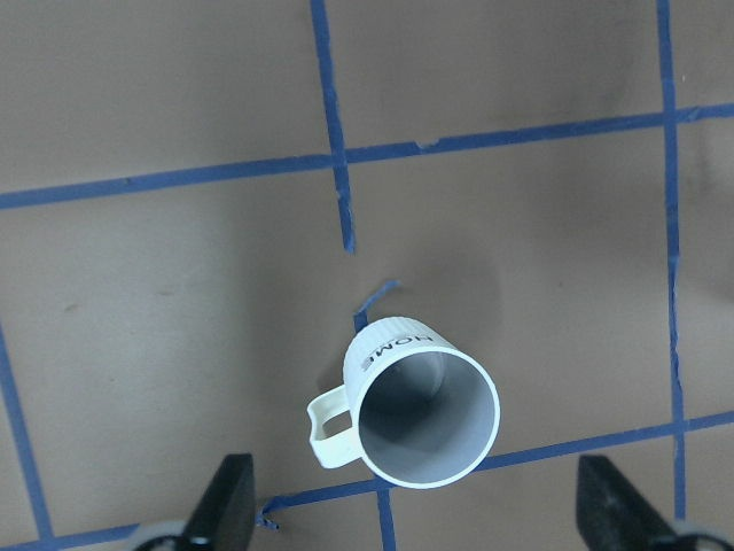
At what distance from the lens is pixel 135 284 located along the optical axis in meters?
0.357

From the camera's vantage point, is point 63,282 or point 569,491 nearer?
point 63,282

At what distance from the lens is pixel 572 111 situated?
37.9cm

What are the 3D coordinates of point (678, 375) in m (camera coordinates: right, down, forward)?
(0.245, 0.078, 0.421)

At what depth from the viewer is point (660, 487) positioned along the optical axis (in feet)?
1.425

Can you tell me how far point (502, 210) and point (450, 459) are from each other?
0.176 metres

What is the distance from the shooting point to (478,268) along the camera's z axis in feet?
1.270

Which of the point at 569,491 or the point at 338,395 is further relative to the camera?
the point at 569,491

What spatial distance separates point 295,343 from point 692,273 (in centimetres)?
30.8

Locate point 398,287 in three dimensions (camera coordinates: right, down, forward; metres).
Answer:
(0.020, 0.007, 0.382)

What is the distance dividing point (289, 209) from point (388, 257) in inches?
3.01

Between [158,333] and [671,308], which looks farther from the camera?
[671,308]

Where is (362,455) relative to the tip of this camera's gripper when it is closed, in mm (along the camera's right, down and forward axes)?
(-16, 42, 137)

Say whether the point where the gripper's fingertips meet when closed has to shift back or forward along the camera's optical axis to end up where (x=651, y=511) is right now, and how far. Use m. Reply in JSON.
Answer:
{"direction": "back", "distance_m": 0.046}

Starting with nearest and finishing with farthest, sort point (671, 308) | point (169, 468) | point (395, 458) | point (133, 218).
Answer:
point (395, 458), point (133, 218), point (169, 468), point (671, 308)

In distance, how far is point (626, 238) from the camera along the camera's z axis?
15.69 inches

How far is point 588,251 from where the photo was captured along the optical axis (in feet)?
1.300

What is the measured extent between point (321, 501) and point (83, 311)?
0.217 metres

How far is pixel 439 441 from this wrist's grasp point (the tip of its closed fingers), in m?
0.192

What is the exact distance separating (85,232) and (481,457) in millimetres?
288

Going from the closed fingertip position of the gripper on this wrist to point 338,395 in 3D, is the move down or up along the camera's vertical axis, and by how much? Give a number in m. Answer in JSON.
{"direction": "down", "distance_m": 0.025}

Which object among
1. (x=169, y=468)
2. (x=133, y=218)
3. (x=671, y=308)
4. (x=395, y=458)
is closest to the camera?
(x=395, y=458)

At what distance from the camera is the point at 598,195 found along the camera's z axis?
1.282ft

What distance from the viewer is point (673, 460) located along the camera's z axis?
1.418ft

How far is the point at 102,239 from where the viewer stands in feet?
1.149

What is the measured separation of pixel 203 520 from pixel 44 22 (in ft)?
1.122

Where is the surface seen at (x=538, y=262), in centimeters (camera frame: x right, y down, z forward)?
(12.4, -1.1, 39.2)
